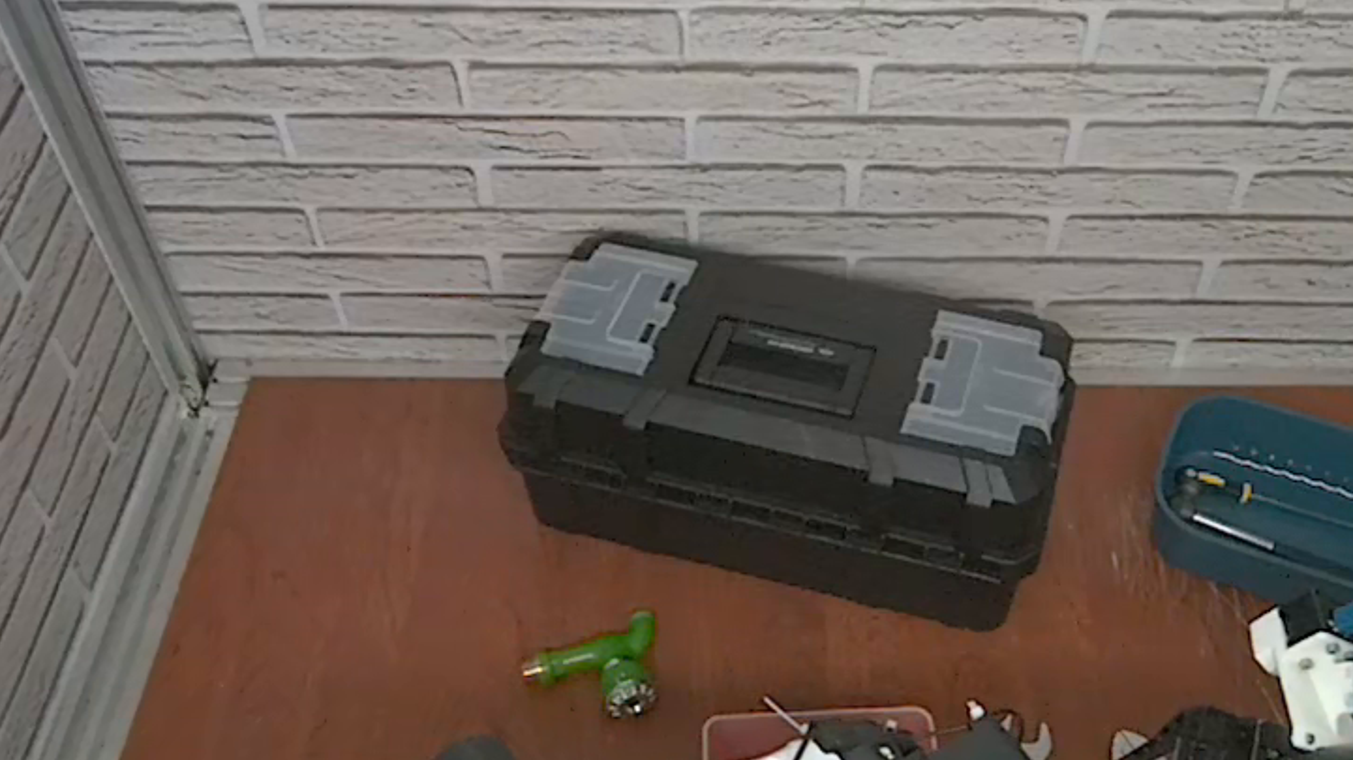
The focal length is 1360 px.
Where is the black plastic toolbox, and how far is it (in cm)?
(672, 406), 97.2 cm
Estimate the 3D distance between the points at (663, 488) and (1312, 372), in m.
0.651
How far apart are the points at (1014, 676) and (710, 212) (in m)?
0.456
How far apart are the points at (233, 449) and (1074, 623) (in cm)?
72.7
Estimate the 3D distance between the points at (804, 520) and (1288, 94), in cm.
50.3
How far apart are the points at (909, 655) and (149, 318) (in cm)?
71.6
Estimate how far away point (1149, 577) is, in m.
1.096
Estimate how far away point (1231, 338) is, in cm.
124.3
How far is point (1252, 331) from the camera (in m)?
1.234
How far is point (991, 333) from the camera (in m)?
1.012
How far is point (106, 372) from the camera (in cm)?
113.8
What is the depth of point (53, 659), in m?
1.058
